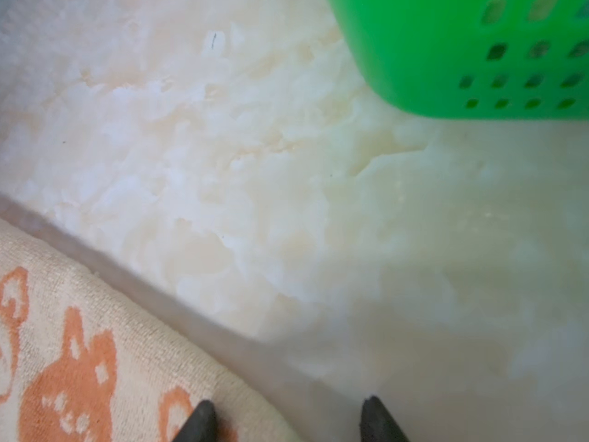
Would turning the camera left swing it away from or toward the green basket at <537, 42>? Away from.
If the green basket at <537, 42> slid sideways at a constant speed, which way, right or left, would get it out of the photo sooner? Right.
